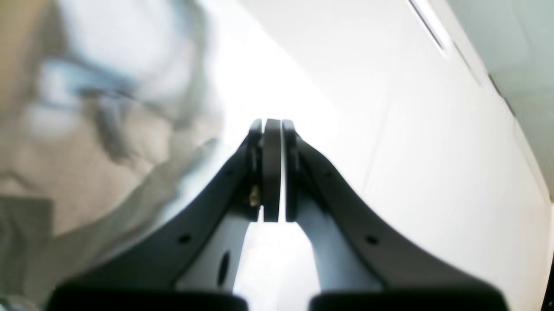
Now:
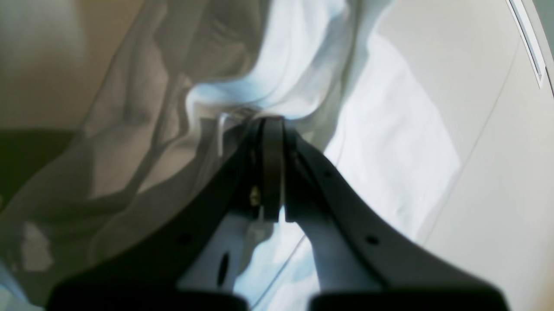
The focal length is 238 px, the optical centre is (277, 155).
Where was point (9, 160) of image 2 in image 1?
out of view
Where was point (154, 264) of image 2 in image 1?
on the gripper
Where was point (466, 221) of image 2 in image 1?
[393, 183]
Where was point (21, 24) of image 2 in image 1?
out of view
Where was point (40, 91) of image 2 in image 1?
out of view
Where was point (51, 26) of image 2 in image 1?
out of view
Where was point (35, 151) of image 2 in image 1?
out of view
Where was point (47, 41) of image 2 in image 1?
out of view
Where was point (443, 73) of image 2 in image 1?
[341, 57]
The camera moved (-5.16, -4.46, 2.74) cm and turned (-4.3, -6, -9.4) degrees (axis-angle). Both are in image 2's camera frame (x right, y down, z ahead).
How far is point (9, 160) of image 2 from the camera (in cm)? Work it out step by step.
In image 1: out of view, so can't triangulate
Depth by eye ≈ 11.7 cm
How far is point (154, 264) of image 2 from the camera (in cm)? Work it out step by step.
In image 1: it moves with the camera, so can't triangulate
Depth by eye ≈ 5.0 cm
